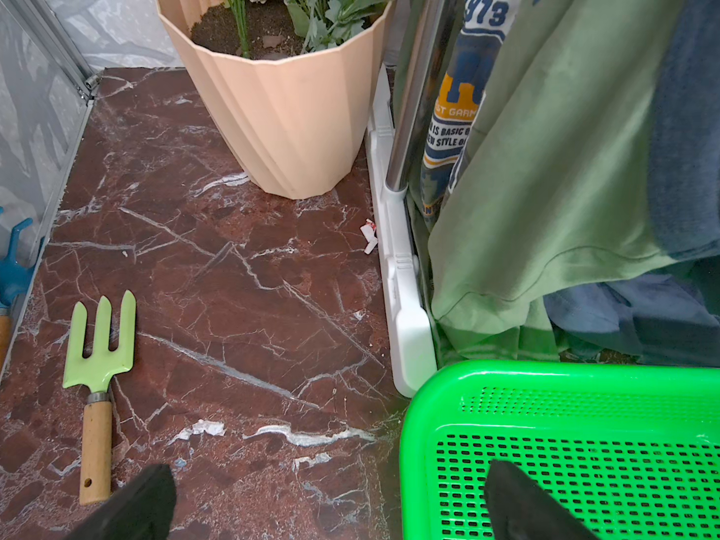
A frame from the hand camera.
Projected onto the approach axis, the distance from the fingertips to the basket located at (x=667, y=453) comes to 6 inches.
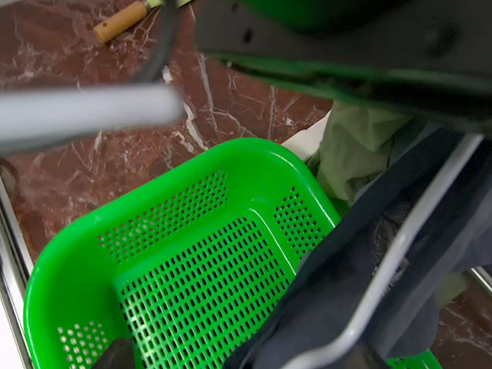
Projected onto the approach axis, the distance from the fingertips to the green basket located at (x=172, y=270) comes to 8 inches.
